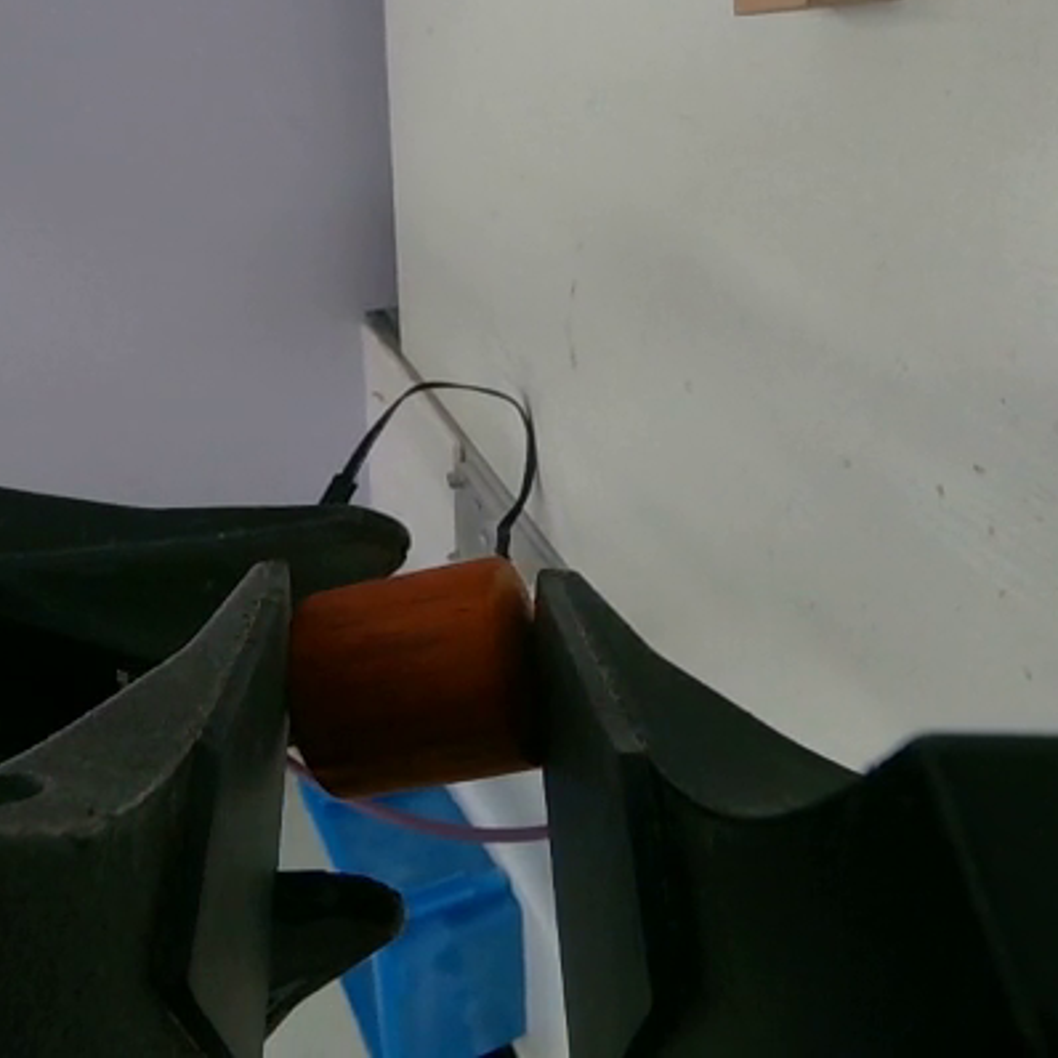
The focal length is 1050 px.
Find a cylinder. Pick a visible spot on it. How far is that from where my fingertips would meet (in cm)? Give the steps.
Where the fingertips would meet: at (426, 562), depth: about 14.9 cm
Cylinder: at (410, 665), depth: about 13.0 cm
Forward = object depth - fingertip depth = 13.0 - 14.9 = -1.9 cm
Right of the fingertips: about -0.2 cm
Down from the fingertips: about 1.1 cm
Total distance = sqrt(forward^2 + right^2 + down^2) = sqrt((-1.9)^2 + (-0.2)^2 + 1.1^2) = 2.2 cm
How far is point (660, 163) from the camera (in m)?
0.357
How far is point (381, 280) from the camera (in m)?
0.755
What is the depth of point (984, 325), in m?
0.239
